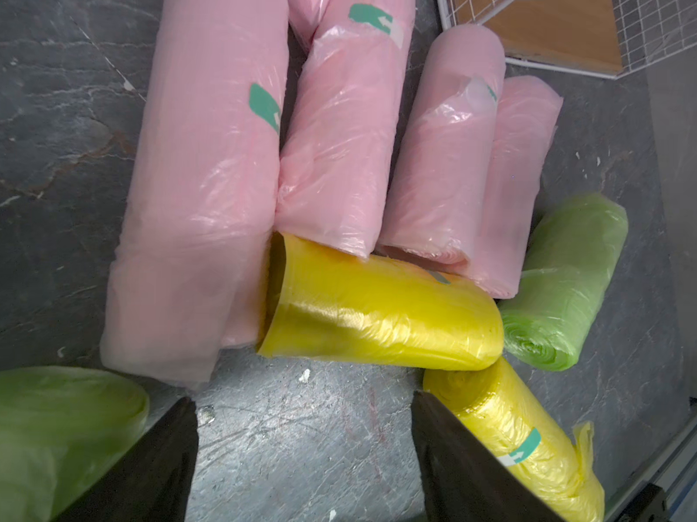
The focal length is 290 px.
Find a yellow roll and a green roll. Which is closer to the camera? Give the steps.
Yellow roll: at (375, 310), depth ≈ 11.6 cm
Green roll: at (575, 243), depth ≈ 21.2 cm
Depths: 11.6 < 21.2
Closer: yellow roll
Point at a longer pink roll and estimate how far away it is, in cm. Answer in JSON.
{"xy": [201, 200], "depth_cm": 9.3}
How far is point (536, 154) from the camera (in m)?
0.184
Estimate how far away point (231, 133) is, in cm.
9.9
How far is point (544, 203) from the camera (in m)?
0.268
